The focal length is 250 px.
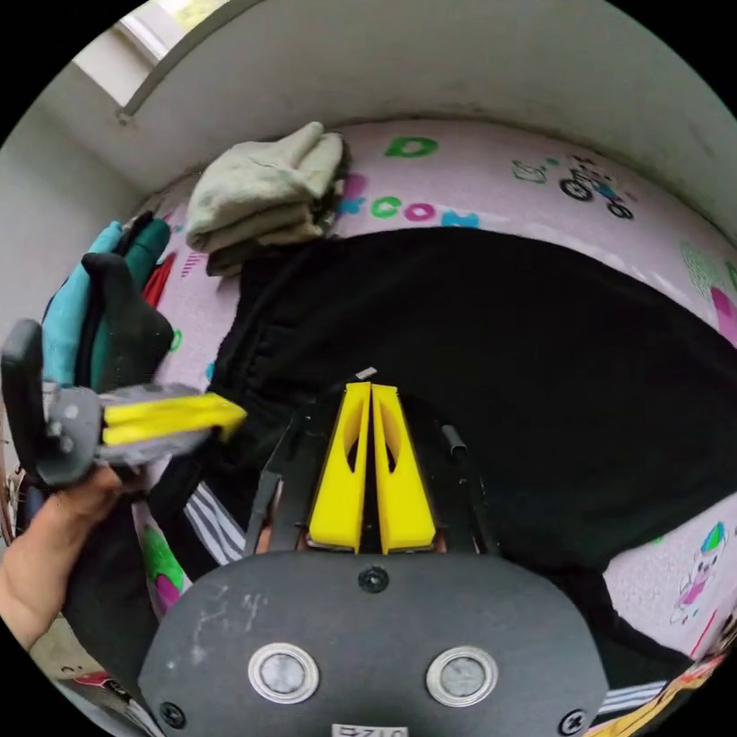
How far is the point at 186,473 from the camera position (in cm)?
22.2

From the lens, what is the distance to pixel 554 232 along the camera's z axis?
21.1cm

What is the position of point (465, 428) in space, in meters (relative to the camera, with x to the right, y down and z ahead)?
(0.074, 0.045, 0.178)

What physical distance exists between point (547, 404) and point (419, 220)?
235 mm

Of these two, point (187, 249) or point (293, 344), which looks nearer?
point (293, 344)

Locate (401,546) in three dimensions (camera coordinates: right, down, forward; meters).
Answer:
(0.008, 0.045, 0.054)

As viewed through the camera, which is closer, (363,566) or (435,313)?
(363,566)

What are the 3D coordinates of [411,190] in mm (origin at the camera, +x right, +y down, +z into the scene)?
(54, -232, 279)

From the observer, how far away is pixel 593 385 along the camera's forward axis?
15.6cm

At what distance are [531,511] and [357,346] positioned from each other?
0.193m

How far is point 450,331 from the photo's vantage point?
0.200 m

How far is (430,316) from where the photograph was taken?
208mm

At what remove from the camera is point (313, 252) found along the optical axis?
25.9cm

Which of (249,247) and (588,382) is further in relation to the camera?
(249,247)

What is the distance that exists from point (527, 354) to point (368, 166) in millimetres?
357

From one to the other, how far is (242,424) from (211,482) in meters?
0.079

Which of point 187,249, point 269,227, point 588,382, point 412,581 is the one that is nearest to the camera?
point 412,581

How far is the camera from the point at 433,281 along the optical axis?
0.214m

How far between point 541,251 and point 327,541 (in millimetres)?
273

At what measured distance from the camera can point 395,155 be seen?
31.2 cm

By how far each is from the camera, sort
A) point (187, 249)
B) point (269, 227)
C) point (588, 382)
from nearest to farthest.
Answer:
point (588, 382) → point (269, 227) → point (187, 249)

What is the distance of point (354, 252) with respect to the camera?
0.247m
